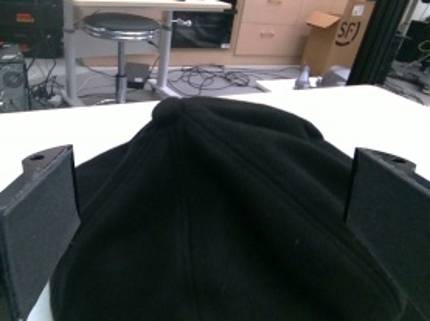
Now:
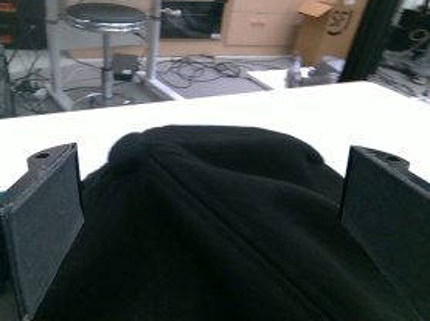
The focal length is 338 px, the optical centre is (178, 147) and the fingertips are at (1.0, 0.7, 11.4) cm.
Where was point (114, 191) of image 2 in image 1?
[158, 140]
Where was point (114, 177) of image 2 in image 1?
[157, 128]
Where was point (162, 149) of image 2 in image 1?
[195, 109]
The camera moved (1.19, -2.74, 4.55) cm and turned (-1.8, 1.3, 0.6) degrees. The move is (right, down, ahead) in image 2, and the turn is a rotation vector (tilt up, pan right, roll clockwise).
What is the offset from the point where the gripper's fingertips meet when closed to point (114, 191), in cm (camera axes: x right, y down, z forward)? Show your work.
Match in image 1: (158, 140)
Lens distortion: small
Without the rotation = (158, 140) rotated by (1.8, -1.3, -0.6) degrees = (150, 130)
Disparity in y = 130 - 191 = -61 px
Pixels from centre = 130 - 147 = -17 px
Depth = (focal length * move down - pixels from centre * move ahead) / disparity = (338 * (-2.74) - (-17) * 4.55) / (-61) = (-926.12 - (-77.35)) / (-61) = -848.77 / (-61) = 13.9 cm
Right of the camera = (x - centre x) * depth / focal length = (114 - 178) * 13.9 / 338 = -2.6 cm
Down from the camera = (y - centre y) * depth / focal length = (191 - 147) * 13.9 / 338 = 1.8 cm
Offset = (right, down, depth) - fingertips = (-2.6, 1.8, 13.9) - (1.0, 0.7, 11.4) = (-3.6, 1.1, 2.5) cm
Between the fingers? no
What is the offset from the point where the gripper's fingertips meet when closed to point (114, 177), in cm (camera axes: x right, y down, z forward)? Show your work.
Match in image 1: (157, 128)
Lens distortion: small
Without the rotation = (157, 128) rotated by (1.8, -1.3, -0.6) degrees = (149, 118)
Disparity in y = 118 - 177 = -59 px
Pixels from centre = 118 - 147 = -29 px
Depth = (focal length * move down - pixels from centre * move ahead) / disparity = (338 * (-2.74) - (-29) * 4.55) / (-59) = (-926.12 - (-131.95)) / (-59) = -794.17 / (-59) = 13.5 cm
Right of the camera = (x - centre x) * depth / focal length = (114 - 178) * 13.5 / 338 = -2.6 cm
Down from the camera = (y - centre y) * depth / focal length = (177 - 147) * 13.5 / 338 = 1.2 cm
Offset = (right, down, depth) - fingertips = (-2.6, 1.2, 13.5) - (1.0, 0.7, 11.4) = (-3.6, 0.5, 2.1) cm
Between the fingers? no
